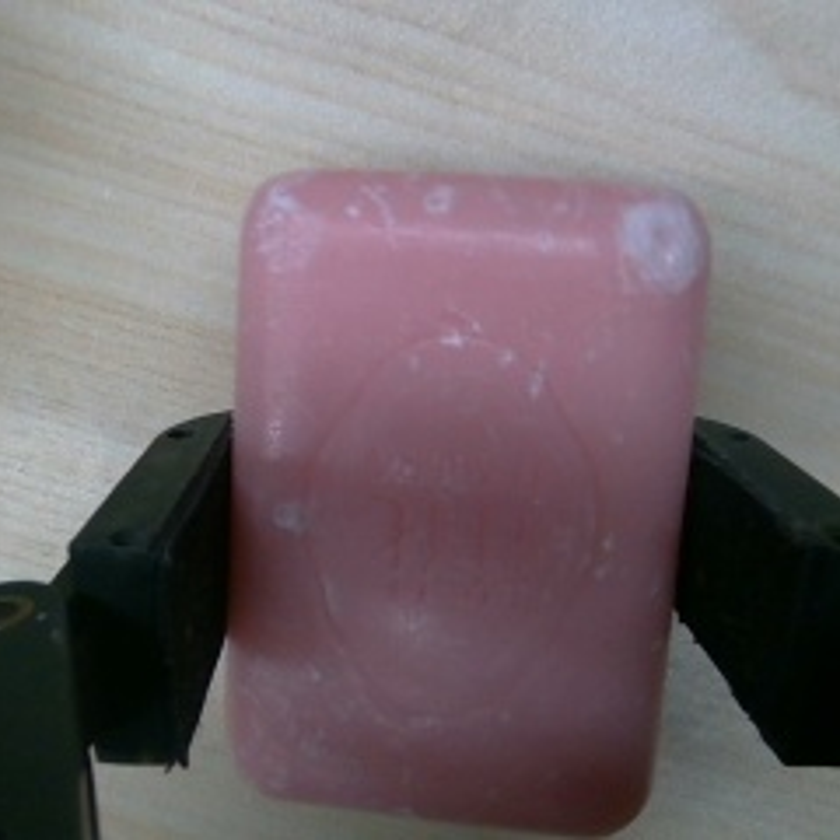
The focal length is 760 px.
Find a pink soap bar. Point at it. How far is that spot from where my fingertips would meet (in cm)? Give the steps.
Where the fingertips would meet: pixel (443, 478), depth ≈ 11.2 cm
Pink soap bar: pixel (474, 306), depth ≈ 7.6 cm
Forward = object depth - fingertip depth = 7.6 - 11.2 = -3.6 cm
Right of the fingertips ≈ 0.0 cm
Down from the fingertips ≈ -2.0 cm
Straight-line distance = √(forward² + right² + down²) = √((-3.6)² + 0.0² + (-2.0)²) = 4.1 cm
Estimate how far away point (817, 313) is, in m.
0.108
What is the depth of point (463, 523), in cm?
8.0
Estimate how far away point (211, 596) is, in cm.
8.2
